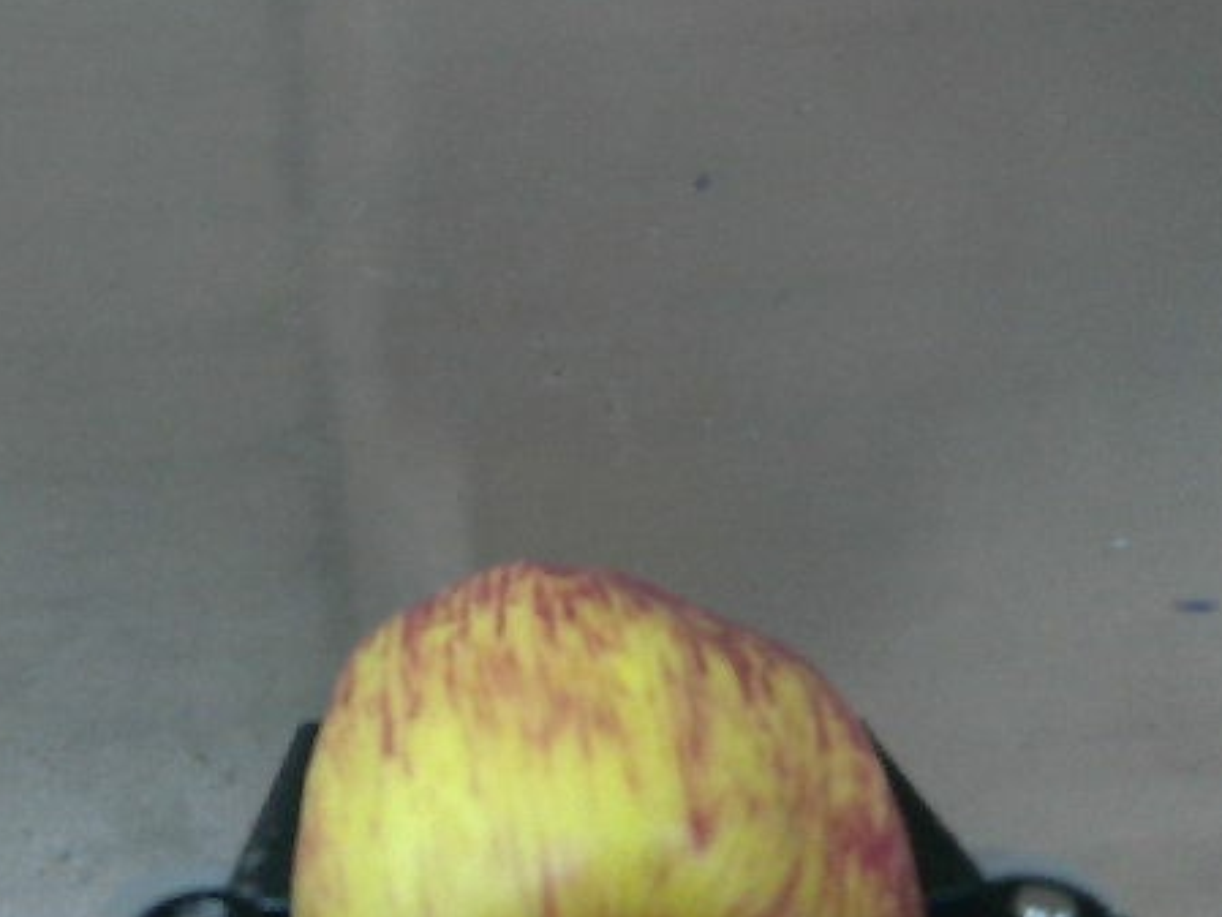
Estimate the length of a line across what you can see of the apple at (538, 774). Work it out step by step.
Actual size ≈ 5.9 cm
Edges: (308, 774), (883, 774)
Size in the image = 883 − 308 = 575 px
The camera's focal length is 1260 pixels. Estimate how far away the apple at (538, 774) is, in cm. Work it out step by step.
Depth = focal length × actual size ÷ size in the image = 1260 × 5.9 ÷ 575 = 12.9 cm
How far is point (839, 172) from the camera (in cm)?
19.3
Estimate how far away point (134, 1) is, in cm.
19.2
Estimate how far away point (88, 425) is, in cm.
19.3
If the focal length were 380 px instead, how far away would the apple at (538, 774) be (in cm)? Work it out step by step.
Depth = focal length × actual size ÷ size in the image = 380 × 5.9 ÷ 575 = 3.9 cm
